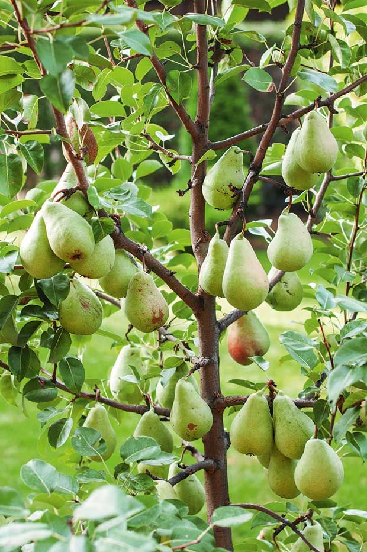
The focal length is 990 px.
the point at x=199, y=309 depth:
5 feet
camera-to-cluster of pears seen at x=286, y=448 distance:
5 feet
camera depth of the point at x=274, y=468:
5 feet
the pale yellow-green pear seen at x=244, y=276 range from camera:
5 feet
the green leaf seen at x=59, y=89 distance from viewpoint:
4 feet
